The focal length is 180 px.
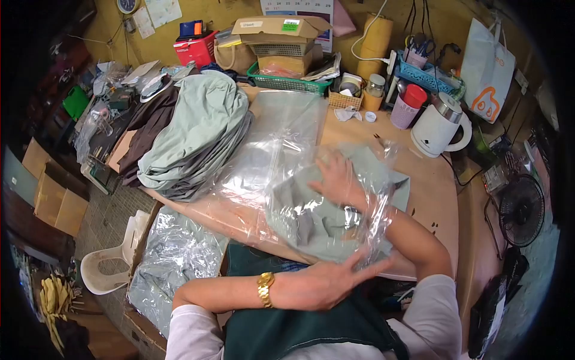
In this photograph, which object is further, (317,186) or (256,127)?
(256,127)

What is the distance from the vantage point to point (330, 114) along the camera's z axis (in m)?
0.604

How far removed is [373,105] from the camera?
592mm

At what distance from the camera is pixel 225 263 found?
0.515 metres

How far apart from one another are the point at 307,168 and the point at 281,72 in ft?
1.308

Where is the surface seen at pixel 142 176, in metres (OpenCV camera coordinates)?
(-0.426, -0.018, 0.430)

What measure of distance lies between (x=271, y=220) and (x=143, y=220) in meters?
0.931

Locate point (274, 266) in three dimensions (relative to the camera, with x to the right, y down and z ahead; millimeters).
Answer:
(-27, 215, 440)

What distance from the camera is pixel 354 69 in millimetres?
658

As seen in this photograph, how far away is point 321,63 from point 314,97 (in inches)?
8.67

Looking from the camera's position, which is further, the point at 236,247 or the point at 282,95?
the point at 282,95

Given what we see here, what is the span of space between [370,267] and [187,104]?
0.633 metres

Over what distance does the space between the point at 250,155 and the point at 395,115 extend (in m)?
0.527

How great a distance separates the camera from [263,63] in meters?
0.612

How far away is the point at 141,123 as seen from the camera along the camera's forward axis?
0.525 m

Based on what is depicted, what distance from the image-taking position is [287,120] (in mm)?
574

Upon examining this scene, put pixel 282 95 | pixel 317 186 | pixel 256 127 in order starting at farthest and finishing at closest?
pixel 282 95 > pixel 256 127 > pixel 317 186

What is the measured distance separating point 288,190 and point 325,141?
0.246 m

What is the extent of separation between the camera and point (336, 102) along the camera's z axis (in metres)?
0.607

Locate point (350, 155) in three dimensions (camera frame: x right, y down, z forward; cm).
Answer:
(15.5, -6.6, 41.5)

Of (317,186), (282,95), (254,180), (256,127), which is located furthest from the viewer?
(282,95)

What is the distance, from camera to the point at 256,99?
0.654m
